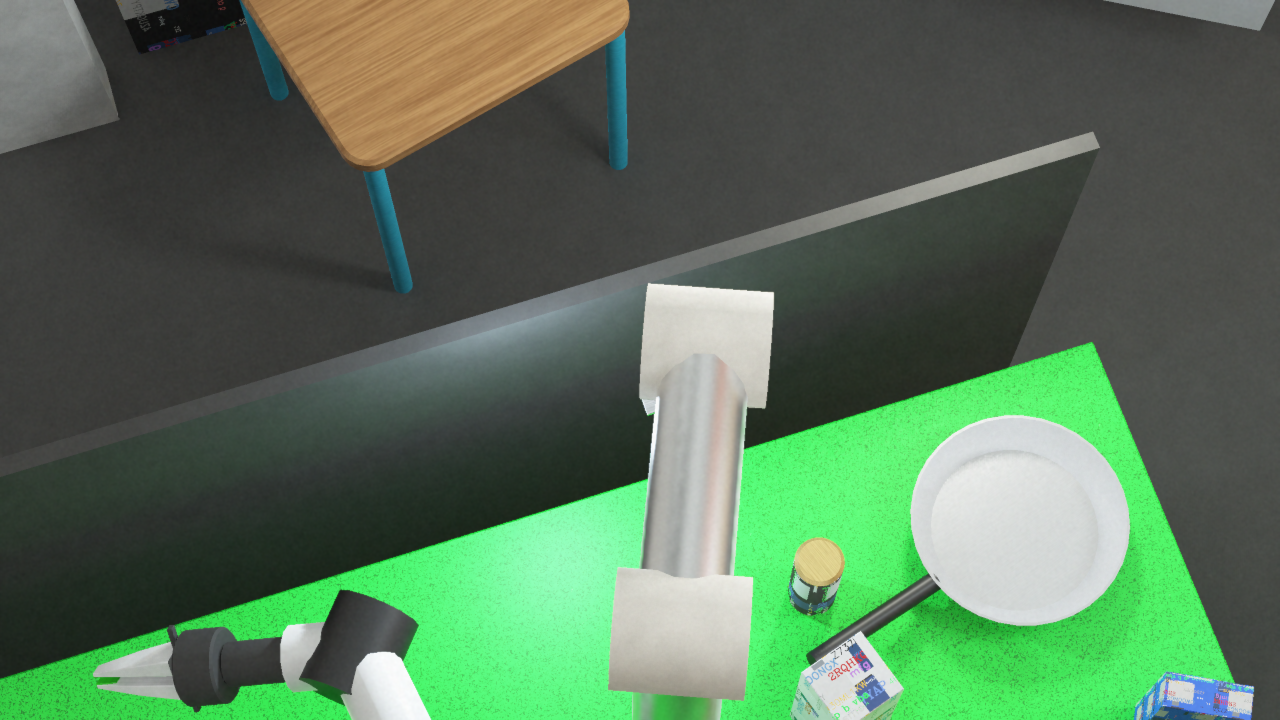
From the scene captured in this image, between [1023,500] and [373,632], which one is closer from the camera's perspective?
[373,632]

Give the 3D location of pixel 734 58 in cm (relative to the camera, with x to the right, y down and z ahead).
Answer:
(14.7, -46.8, 365.7)

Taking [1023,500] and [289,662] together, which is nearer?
[289,662]

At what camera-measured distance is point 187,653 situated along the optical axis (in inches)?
92.64

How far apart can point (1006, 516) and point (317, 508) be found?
80.4 centimetres

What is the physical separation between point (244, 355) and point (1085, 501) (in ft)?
4.564

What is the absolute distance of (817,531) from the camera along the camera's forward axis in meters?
2.624

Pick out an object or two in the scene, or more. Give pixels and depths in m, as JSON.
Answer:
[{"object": "can", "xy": [815, 576], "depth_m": 2.468}]

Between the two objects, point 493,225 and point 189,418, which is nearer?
point 189,418

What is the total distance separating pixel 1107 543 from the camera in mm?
2599

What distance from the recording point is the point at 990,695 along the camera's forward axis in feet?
8.395

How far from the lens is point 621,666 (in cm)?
191.8

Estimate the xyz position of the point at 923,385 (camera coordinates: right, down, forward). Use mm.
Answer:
(372, 33, 3093)

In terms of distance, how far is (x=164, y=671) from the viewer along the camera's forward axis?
2369 millimetres

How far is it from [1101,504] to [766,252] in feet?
1.601

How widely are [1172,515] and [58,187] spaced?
1733mm

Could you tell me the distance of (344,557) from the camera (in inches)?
117.60

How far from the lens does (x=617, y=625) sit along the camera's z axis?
6.272ft
